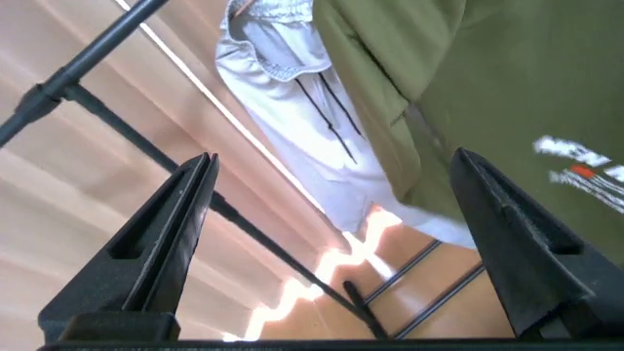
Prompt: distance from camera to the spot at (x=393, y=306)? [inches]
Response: 46.6 in.

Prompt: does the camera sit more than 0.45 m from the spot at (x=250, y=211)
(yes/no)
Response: Yes.

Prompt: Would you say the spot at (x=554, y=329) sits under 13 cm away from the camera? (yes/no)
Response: Yes.

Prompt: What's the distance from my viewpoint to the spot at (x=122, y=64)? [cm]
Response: 70.5 cm.

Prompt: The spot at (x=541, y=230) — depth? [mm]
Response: 105 mm.

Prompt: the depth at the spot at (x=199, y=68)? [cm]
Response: 74.3 cm.

